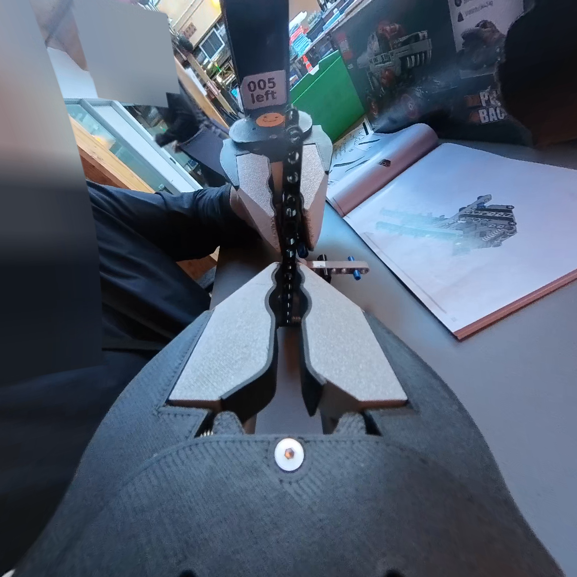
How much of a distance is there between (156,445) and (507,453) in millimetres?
141

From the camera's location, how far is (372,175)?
0.282 m

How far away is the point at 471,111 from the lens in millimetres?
219

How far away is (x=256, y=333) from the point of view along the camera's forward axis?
0.281ft

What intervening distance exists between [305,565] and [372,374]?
4.4cm

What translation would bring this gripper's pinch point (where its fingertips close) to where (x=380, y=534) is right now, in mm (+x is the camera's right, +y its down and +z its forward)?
(16, 55, -113)

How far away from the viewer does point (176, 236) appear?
43.8 centimetres

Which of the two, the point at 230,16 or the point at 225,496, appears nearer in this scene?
the point at 225,496

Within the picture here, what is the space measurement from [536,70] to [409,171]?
113mm

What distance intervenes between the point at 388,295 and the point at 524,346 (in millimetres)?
84

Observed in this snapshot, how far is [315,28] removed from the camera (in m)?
4.429

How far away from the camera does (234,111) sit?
467.7cm

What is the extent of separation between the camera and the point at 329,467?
0.048m

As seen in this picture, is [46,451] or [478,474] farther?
[46,451]

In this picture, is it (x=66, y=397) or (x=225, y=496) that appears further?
(x=66, y=397)

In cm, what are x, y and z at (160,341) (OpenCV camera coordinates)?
(-18.2, 7.5, 34.3)

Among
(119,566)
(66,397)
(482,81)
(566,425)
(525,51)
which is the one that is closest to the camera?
(119,566)

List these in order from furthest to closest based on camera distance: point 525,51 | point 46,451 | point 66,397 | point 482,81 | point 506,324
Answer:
point 66,397 > point 46,451 > point 482,81 > point 525,51 > point 506,324

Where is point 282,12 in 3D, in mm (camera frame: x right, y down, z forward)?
(-4, -184, 162)

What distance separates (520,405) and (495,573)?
0.353ft

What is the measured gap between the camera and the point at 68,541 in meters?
0.042

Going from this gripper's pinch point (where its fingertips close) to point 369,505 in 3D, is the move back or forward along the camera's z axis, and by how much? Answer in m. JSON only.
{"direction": "back", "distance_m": 0.110}

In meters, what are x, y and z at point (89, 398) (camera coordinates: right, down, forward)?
(-0.207, 0.114, 0.251)

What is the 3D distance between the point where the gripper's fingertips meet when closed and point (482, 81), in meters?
0.219

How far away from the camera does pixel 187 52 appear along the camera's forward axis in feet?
16.059

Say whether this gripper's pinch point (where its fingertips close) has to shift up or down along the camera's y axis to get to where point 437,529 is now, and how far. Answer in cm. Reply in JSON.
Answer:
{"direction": "down", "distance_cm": 5.5}

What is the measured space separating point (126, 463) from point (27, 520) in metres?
0.275
